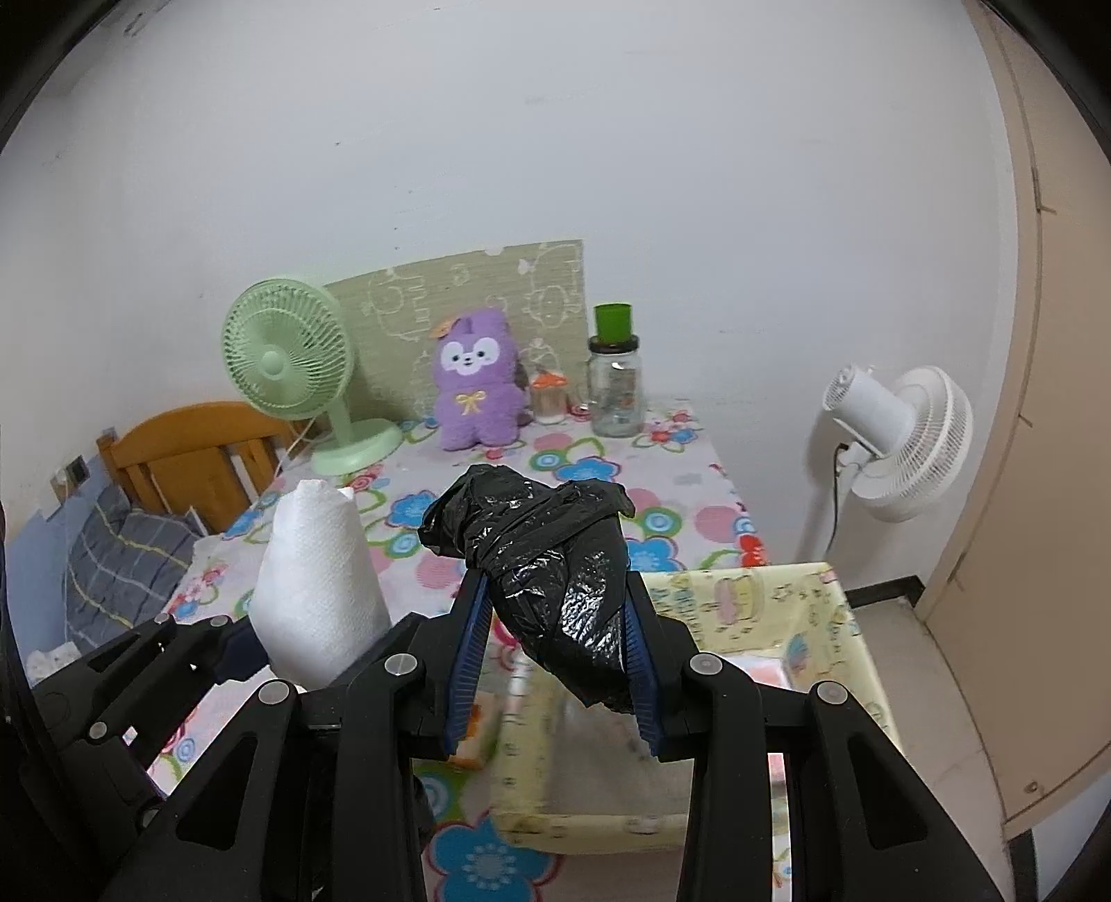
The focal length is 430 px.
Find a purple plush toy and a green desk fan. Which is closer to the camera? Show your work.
Purple plush toy: at (480, 402), depth ≈ 60.7 cm
Green desk fan: at (287, 343), depth ≈ 46.5 cm
Comparison: 46.5 < 60.7
Closer: green desk fan
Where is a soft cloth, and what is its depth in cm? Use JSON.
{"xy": [318, 608], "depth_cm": 10.0}
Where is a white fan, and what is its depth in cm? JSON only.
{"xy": [912, 430], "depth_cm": 50.5}
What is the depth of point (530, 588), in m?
0.108
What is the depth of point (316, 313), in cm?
46.6
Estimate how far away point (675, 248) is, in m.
0.593
